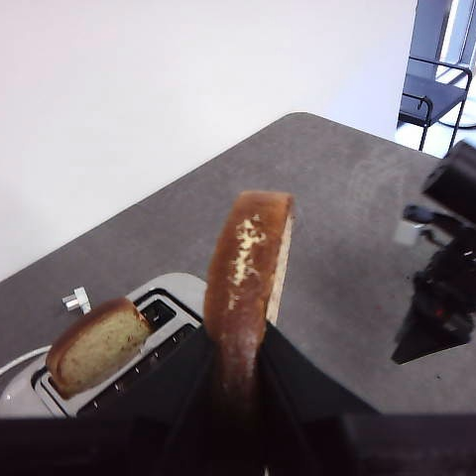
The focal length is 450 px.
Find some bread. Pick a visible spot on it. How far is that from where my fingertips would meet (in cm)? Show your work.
Where the fingertips would meet: pixel (235, 329), depth ≈ 13.3 cm
Bread: pixel (103, 341), depth ≈ 46.1 cm
Ahead = object depth − fingertip depth = 46.1 − 13.3 = 32.8 cm
Right of the fingertips ≈ -13.5 cm
Down from the fingertips ≈ 7.9 cm
Total distance = √(ahead² + right² + down²) = √(32.8² + (-13.5)² + 7.9²) = 36.3 cm
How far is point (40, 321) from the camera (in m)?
0.74
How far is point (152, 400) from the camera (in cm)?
8.4
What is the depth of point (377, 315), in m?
0.71
